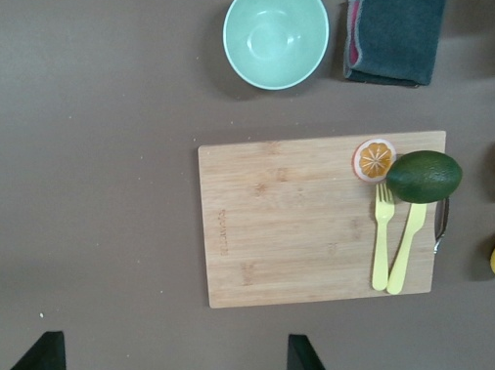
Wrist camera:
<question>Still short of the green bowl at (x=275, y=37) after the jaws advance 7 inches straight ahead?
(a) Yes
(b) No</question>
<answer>a</answer>
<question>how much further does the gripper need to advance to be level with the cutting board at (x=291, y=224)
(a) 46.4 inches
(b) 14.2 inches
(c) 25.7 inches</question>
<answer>b</answer>
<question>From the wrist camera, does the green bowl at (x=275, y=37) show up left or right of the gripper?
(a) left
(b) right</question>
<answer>b</answer>
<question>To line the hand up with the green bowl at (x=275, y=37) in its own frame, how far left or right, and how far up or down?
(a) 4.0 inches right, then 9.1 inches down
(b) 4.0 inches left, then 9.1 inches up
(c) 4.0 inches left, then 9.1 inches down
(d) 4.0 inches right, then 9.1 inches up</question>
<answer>d</answer>
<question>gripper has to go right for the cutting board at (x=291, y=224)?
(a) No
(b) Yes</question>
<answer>b</answer>
